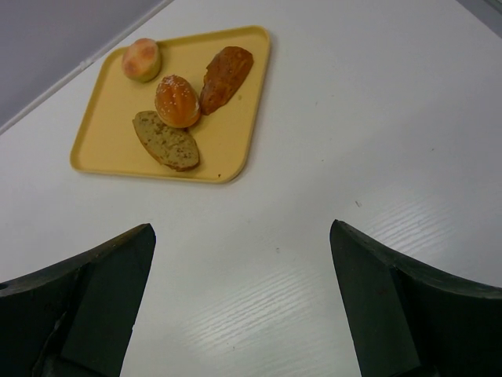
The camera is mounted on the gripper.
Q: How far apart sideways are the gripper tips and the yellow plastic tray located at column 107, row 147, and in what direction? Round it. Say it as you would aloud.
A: Left: twenty-one centimetres
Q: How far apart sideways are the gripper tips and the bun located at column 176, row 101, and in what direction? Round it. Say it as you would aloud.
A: Left: eight centimetres
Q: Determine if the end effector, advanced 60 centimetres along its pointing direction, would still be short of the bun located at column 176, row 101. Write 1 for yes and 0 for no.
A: 0
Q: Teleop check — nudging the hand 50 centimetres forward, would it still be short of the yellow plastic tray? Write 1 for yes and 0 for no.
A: 0
